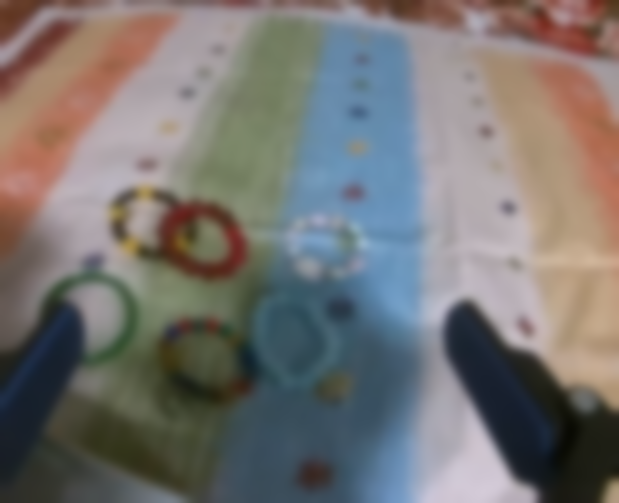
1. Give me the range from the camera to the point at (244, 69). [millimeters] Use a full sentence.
The point at (244, 69) lies at roughly 495 millimeters from the camera.
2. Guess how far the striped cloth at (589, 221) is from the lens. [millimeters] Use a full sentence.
Measured from the camera, the striped cloth at (589, 221) is 363 millimeters away.
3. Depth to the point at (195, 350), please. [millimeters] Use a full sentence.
Along the camera's viewing axis, the point at (195, 350) is 283 millimeters out.
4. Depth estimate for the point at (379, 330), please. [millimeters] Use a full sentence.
The distance from the camera to the point at (379, 330) is 298 millimeters.
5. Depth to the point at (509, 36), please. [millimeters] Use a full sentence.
The point at (509, 36) has a depth from the camera of 607 millimeters.
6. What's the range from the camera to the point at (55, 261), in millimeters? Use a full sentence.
The point at (55, 261) sits 312 millimeters from the camera.
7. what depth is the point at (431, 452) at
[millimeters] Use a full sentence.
Judging by eye, the point at (431, 452) is 242 millimeters from the camera.
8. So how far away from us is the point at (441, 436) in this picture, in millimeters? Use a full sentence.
From the viewpoint of this photo, the point at (441, 436) is 249 millimeters away.
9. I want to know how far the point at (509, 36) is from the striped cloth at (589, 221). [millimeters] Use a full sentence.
The distance of the point at (509, 36) from the striped cloth at (589, 221) is about 405 millimeters.
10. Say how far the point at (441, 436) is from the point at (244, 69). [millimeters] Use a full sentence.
A string stretched from the point at (441, 436) to the point at (244, 69) would measure 445 millimeters.
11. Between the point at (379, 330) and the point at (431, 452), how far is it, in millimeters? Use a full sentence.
The real-world distance between the point at (431, 452) and the point at (379, 330) is approximately 93 millimeters.
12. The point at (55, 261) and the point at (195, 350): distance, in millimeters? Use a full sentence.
The Euclidean distance from the point at (55, 261) to the point at (195, 350) measures 142 millimeters.
